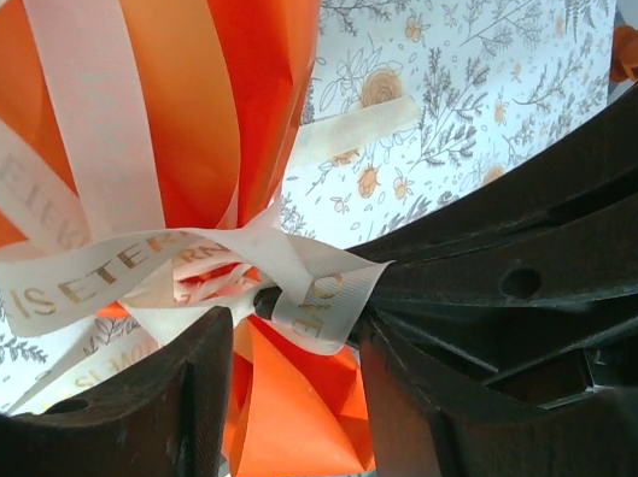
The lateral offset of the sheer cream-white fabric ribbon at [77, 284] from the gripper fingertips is 6 centimetres to the left.
